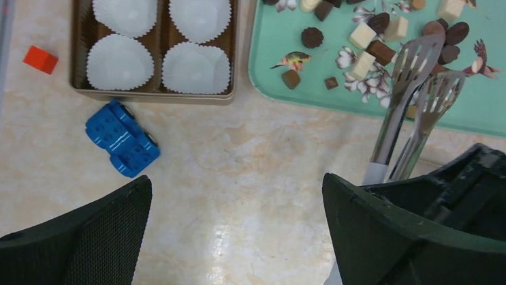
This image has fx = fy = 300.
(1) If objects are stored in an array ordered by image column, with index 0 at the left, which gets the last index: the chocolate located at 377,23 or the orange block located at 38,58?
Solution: the chocolate
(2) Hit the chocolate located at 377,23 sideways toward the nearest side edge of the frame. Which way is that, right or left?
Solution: right
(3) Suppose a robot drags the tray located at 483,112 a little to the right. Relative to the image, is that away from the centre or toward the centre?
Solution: away from the centre
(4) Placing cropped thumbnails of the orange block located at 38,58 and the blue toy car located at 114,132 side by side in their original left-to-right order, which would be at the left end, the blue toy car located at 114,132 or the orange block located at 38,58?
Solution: the orange block
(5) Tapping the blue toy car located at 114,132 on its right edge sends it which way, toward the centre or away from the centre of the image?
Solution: away from the centre
